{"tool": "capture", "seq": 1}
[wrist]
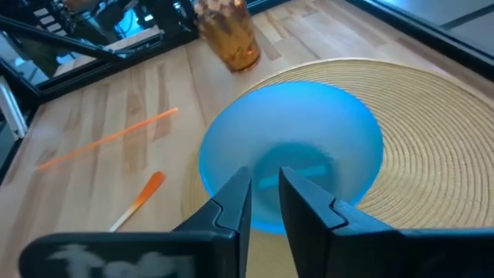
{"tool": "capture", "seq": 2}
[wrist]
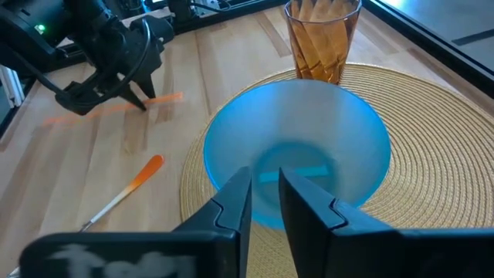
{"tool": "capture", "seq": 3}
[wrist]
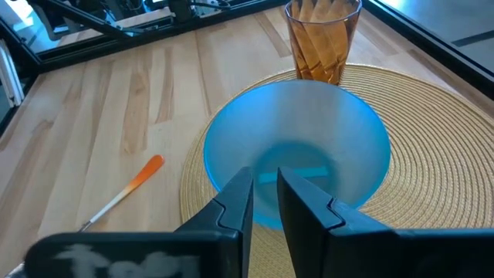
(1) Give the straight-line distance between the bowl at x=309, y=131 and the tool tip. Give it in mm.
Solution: 215
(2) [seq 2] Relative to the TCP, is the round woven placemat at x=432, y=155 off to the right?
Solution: Yes.
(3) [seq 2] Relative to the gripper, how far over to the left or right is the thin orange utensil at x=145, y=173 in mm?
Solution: left 145
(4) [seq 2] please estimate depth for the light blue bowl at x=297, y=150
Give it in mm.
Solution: 311
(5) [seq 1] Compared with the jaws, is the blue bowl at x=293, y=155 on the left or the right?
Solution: right
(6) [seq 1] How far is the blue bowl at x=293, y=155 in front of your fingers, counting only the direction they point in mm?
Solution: 186
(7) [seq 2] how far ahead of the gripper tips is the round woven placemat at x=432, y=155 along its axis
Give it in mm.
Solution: 155
